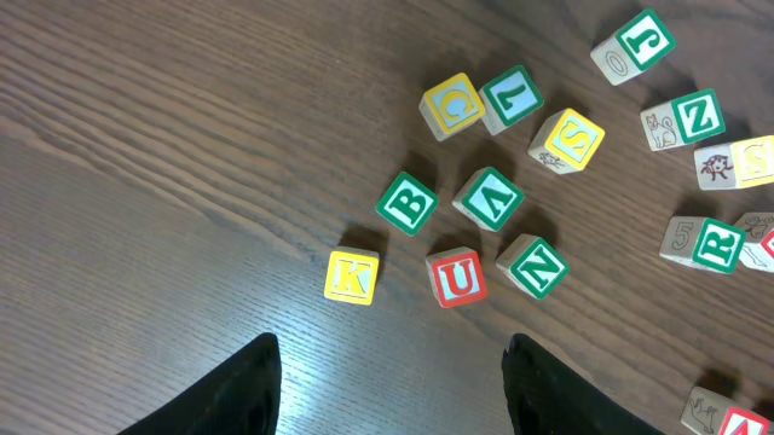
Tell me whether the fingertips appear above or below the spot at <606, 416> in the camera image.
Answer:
above
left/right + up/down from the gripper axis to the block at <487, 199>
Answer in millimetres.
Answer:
right by 61 mm, then down by 25 mm
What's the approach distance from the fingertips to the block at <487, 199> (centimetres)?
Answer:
15.3 cm
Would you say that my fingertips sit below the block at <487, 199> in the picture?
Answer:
yes
